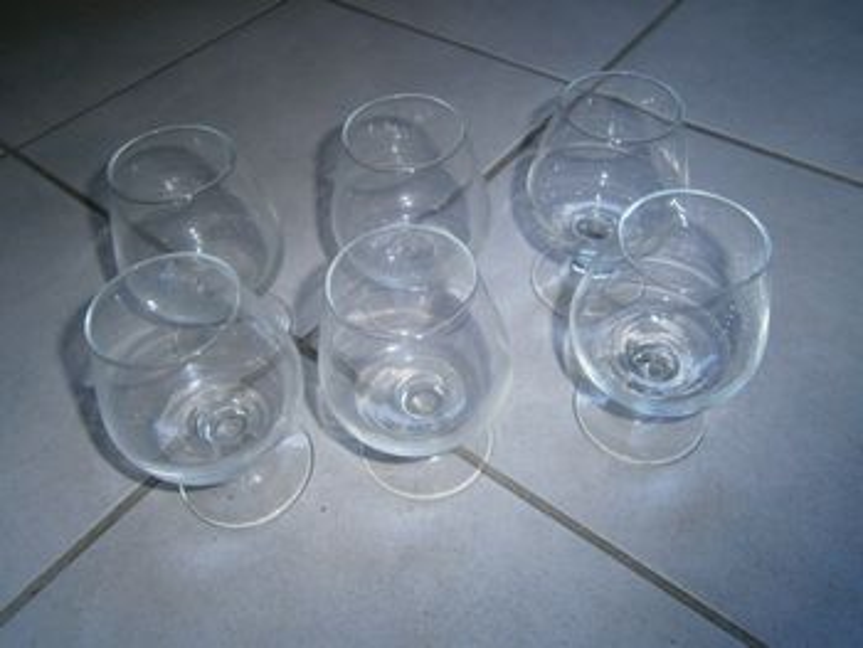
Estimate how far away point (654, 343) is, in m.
0.260
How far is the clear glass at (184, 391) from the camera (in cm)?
29.2
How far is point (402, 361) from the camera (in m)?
0.254
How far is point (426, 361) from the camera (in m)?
0.254
